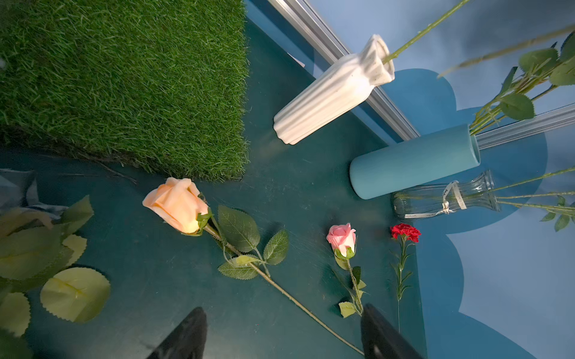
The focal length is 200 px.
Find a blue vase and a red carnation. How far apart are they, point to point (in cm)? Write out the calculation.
Blue vase: pixel (418, 161), depth ~ 35.8 cm
Red carnation: pixel (400, 229), depth ~ 52.2 cm
Gap across the image ~ 15.5 cm
Depth gap = 52.2 - 35.8 = 16.4 cm
Straight-line distance = sqrt(gap across the image**2 + depth gap**2) = sqrt(15.5**2 + 16.4**2) = 22.6 cm
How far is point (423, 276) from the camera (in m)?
0.637
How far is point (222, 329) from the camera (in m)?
0.232
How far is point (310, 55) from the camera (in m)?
0.388
